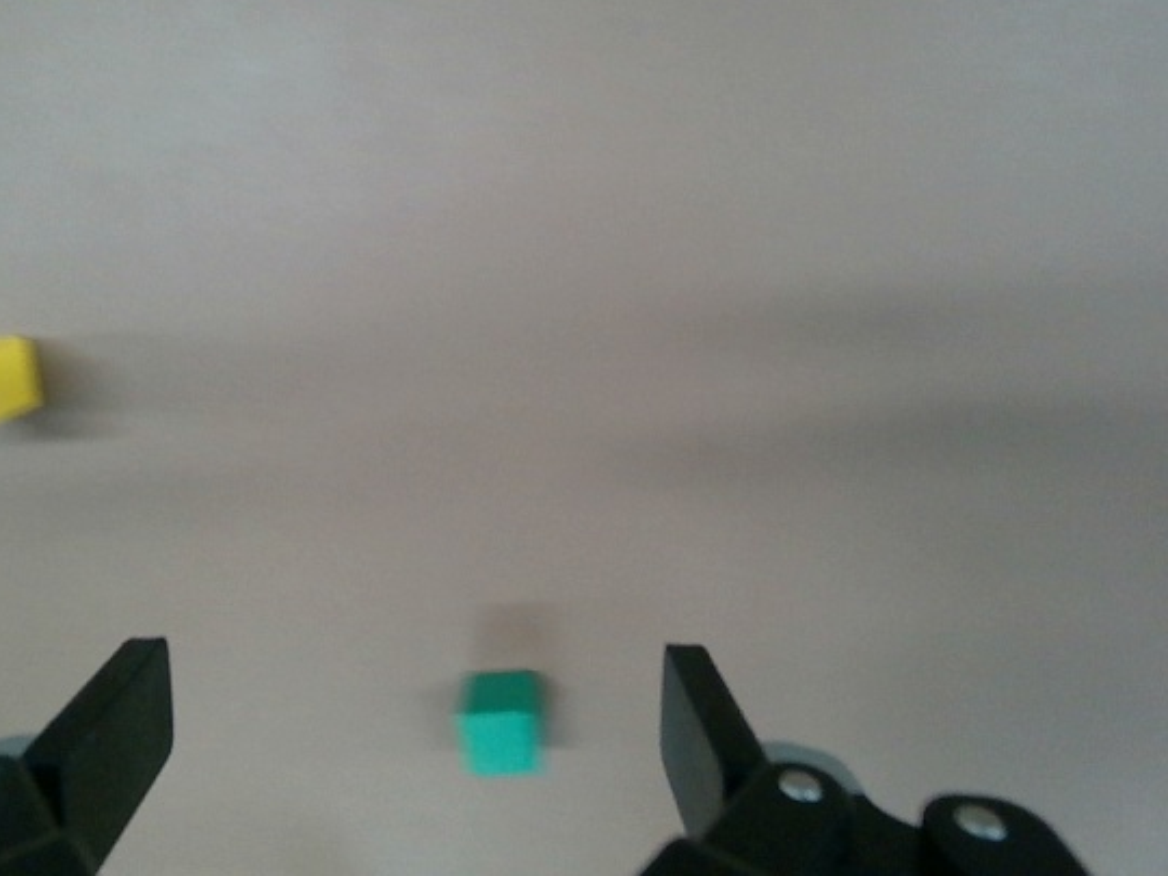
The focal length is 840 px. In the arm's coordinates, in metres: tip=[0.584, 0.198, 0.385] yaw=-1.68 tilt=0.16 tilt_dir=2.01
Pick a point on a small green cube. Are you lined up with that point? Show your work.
Small green cube: pixel (502, 721)
Spot straight below the gripper: (542, 332)
Offset right in the image ≈ -0.021 m
Offset up in the image ≈ -0.248 m
Image right, in the arm's axes = (cos(yaw), sin(yaw)) = (cos(-1.68), sin(-1.68)) = (-0.109, -0.994)
Image up, in the arm's axes = (-sin(yaw), cos(yaw)) = (0.994, -0.109)
Move = offset right × image right + offset up × image up = -0.021 × (-0.109, -0.994) + (-0.248) × (0.994, -0.109) = (-0.244, 0.048) m
Target = tip + move = (0.584, 0.198) + (-0.244, 0.048) = (0.340, 0.246) m
Distance to move = √((-0.244)² + 0.048²) = 0.249 m
Lined up (within 0.02 m)? 0.249 ≥ 0.02, so no
